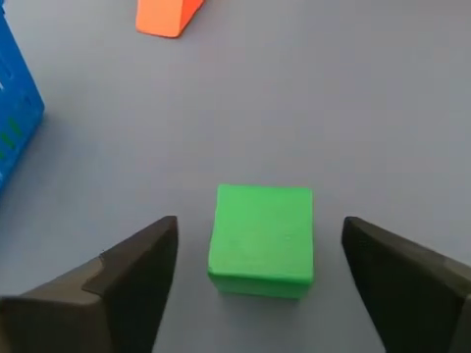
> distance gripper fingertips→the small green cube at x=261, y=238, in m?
0.012 meters
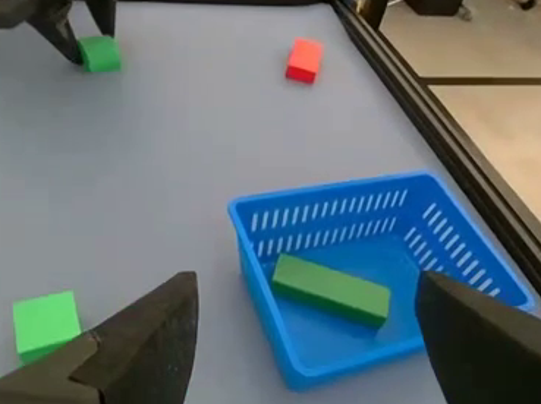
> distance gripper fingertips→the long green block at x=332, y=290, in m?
0.192 meters
